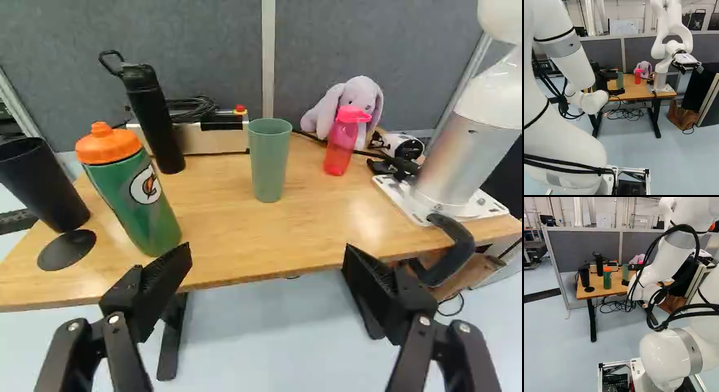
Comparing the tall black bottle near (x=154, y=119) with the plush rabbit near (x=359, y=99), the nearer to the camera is the tall black bottle.
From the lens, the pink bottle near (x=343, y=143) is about 494 mm away.
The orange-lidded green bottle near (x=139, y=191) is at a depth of 267 mm.
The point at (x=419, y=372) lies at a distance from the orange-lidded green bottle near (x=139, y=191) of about 319 mm.
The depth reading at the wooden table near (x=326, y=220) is 425 mm.
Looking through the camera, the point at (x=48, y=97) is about 636 mm away.
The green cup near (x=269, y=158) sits 383 mm from the camera.
